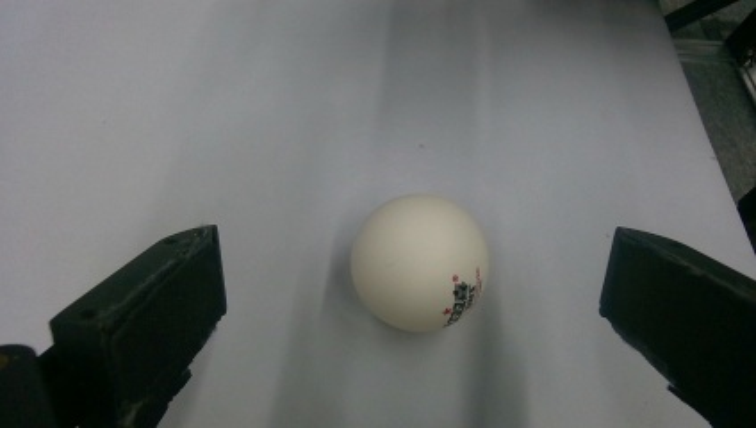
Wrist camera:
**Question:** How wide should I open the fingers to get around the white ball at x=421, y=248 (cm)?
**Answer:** Around 3.7 centimetres across.

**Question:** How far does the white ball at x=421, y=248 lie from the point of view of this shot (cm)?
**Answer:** Depth: 10.0 centimetres.

